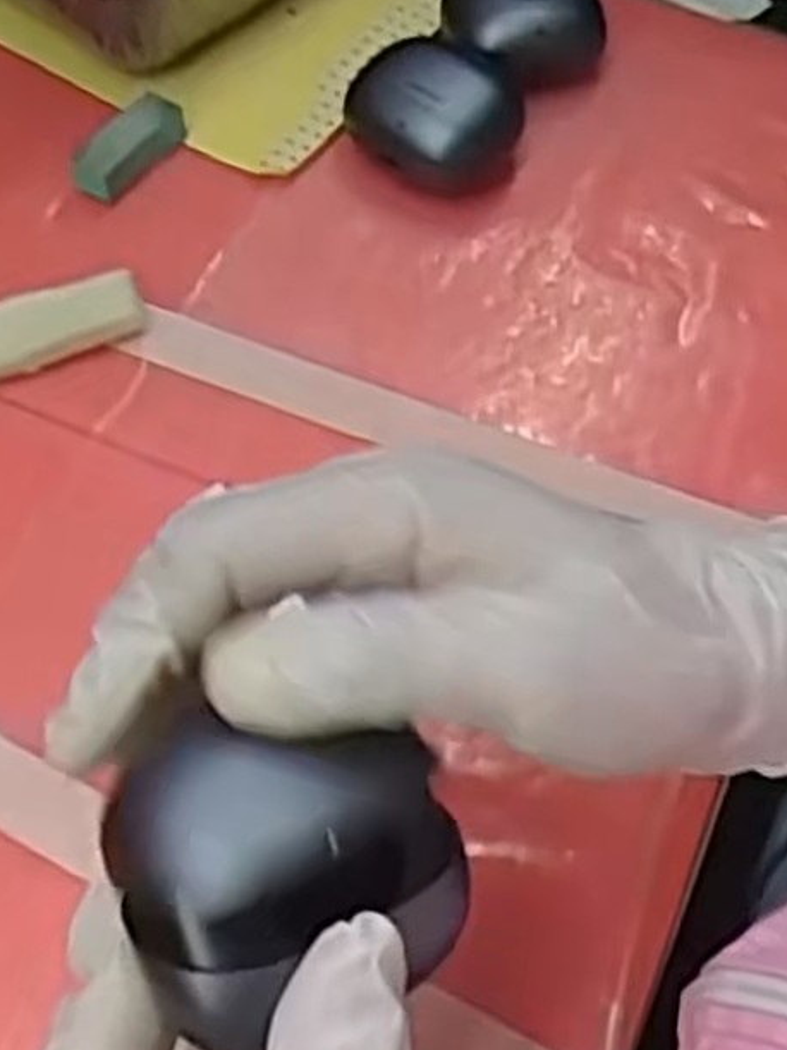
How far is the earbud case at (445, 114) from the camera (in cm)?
45.6
